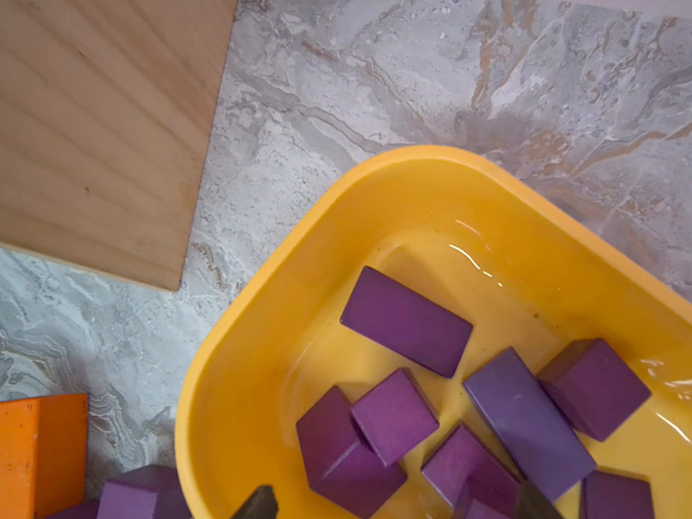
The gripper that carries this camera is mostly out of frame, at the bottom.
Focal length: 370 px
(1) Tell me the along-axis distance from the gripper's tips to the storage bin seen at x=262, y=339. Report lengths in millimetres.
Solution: Roughly 76 mm.
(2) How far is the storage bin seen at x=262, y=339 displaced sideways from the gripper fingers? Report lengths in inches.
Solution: That's 2.3 in left.
